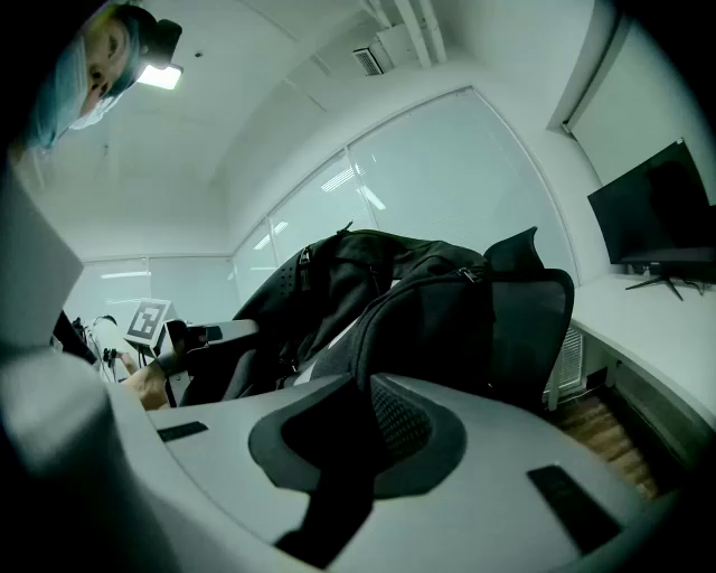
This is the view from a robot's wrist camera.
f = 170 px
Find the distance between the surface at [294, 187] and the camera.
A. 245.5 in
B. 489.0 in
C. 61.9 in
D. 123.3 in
C
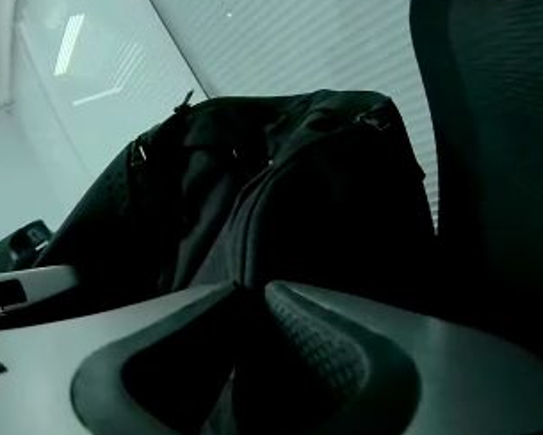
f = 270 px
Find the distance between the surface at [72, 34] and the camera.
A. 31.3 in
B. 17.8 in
A
